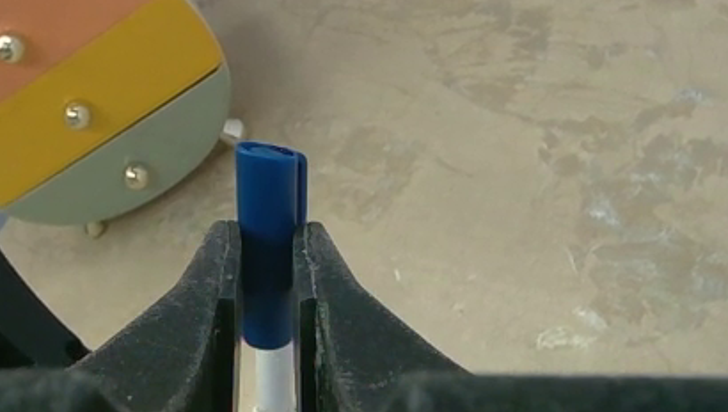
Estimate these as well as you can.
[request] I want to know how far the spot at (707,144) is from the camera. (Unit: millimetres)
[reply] Looks like 503 millimetres.
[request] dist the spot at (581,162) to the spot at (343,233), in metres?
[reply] roughly 0.173 metres
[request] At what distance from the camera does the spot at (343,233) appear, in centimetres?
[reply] 57.3 centimetres or so.
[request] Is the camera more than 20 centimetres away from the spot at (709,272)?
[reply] yes
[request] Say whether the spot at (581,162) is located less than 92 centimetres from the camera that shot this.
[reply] yes
